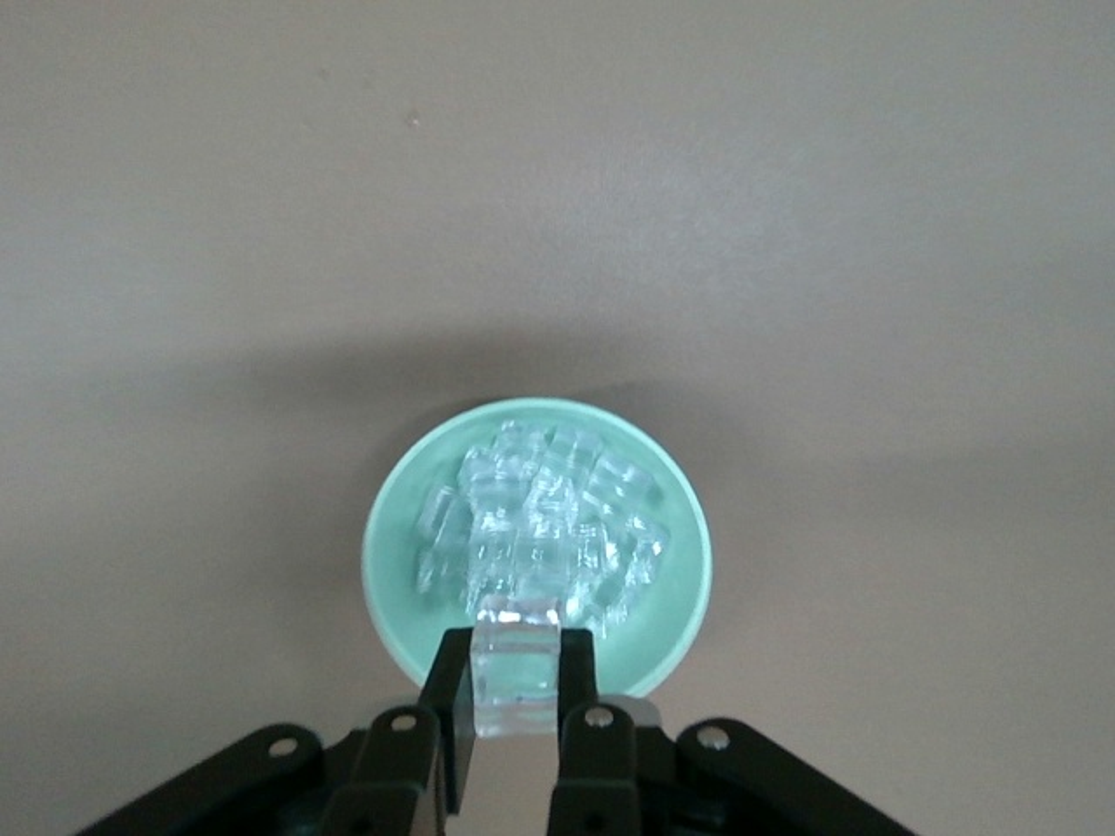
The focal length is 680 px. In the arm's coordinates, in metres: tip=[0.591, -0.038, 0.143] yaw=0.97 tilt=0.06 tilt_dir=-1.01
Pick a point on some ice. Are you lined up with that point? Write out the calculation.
Ice: pixel (544, 507)
Going straight down, the gripper lands at: (517, 666)
Error right in the image ≈ 0.002 m
Error up in the image ≈ 0.001 m
Image right, in the arm's axes = (cos(yaw), sin(yaw)) = (cos(0.97), sin(0.97)) = (0.565, 0.825)
Image up, in the arm's axes = (-sin(yaw), cos(yaw)) = (-0.825, 0.565)
Move = error right * image right + error up * image up = 0.002 * (0.565, 0.825) + 0.001 * (-0.825, 0.565) = (0.000, 0.002) m
Target = tip + move = (0.591, -0.038) + (0.000, 0.002) = (0.591, -0.036) m
Length of the move = sqrt(0.000^2 + 0.002^2) = 0.002 m
Lined up (within 0.02 m)? 0.002 < 0.02, so yes
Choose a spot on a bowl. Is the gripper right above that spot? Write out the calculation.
Bowl: pixel (676, 593)
Going straight down, the gripper lands at: (517, 666)
Error right in the image ≈ 0.056 m
Error up in the image ≈ -0.030 m, ignoring height (the point only appears above the landing spot because of the viewpoint)
Image right, in the arm's axes = (cos(yaw), sin(yaw)) = (cos(0.97), sin(0.97)) = (0.565, 0.825)
Image up, in the arm's axes = (-sin(yaw), cos(yaw)) = (-0.825, 0.565)
Move = error right * image right + error up * image up = 0.056 * (0.565, 0.825) + (-0.030) * (-0.825, 0.565) = (0.056, 0.029) m
Target = tip + move = (0.591, -0.038) + (0.056, 0.029) = (0.647, -0.009) m
Length of the move = sqrt(0.056^2 + 0.029^2) = 0.063 m
Lined up (within 0.02 m)? 0.063 >= 0.02, so no
